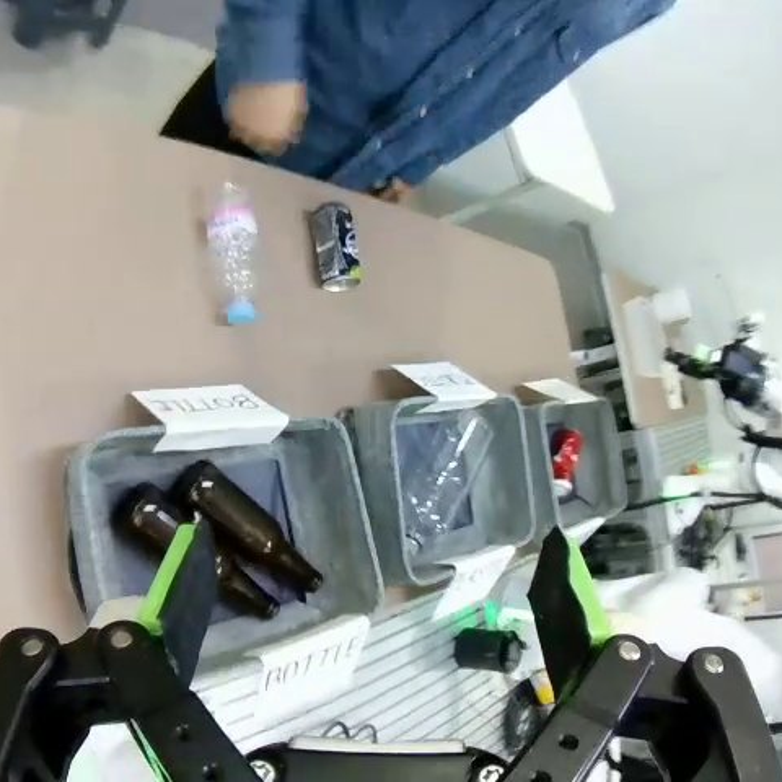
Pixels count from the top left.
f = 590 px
<question>In the image, which direction should the red can at pixel 566,443 be nudged to increase its distance from the dark can at pixel 334,235, left or right?</question>
<answer>Right</answer>
<question>If the dark can at pixel 334,235 were moved halfway toward the red can at pixel 566,443, would it then be right of the red can at pixel 566,443 in the camera's view?</question>
<answer>No</answer>
